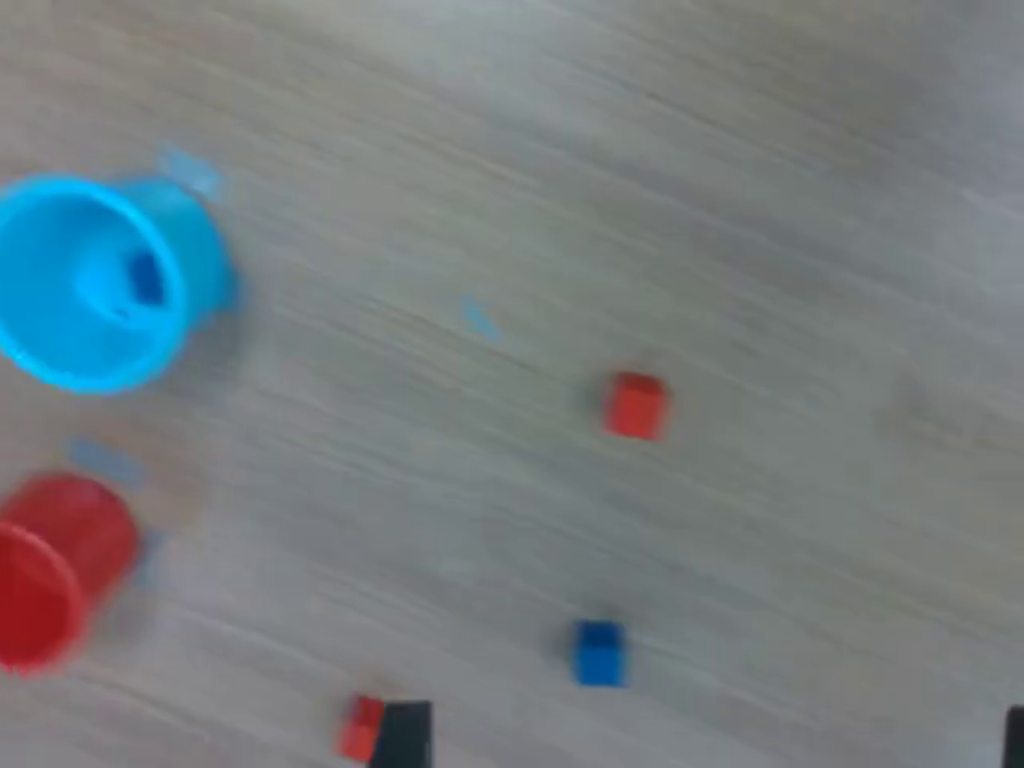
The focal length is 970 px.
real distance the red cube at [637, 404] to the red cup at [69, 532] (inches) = 11.7
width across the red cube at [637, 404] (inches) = 1.1
